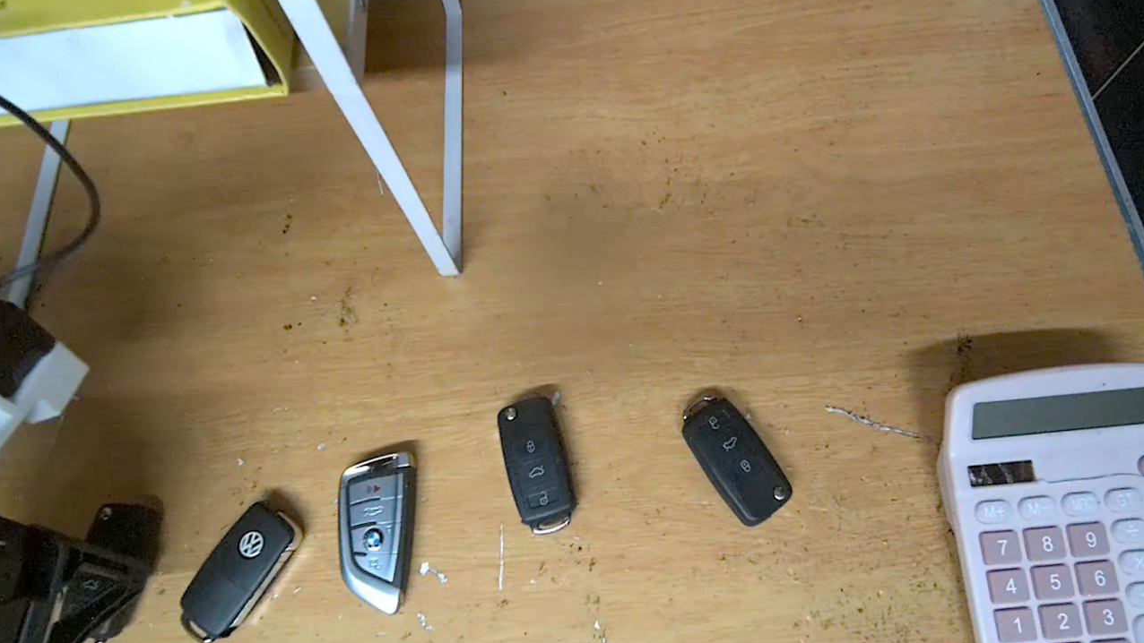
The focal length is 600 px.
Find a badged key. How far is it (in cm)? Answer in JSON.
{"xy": [242, 571], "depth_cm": 31.6}
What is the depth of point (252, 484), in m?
0.347
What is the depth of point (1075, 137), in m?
0.398
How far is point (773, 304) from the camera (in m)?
0.369
